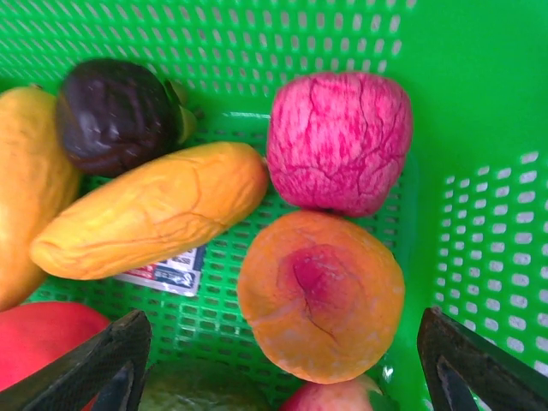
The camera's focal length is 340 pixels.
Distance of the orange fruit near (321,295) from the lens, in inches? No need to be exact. 5 inches
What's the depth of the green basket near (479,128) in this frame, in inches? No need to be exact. 6 inches
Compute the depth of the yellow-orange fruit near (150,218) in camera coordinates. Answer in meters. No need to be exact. 0.15 meters
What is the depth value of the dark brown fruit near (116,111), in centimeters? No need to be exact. 16 centimeters
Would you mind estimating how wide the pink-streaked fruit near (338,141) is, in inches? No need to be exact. 2 inches
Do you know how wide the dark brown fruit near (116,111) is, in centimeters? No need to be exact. 6 centimeters
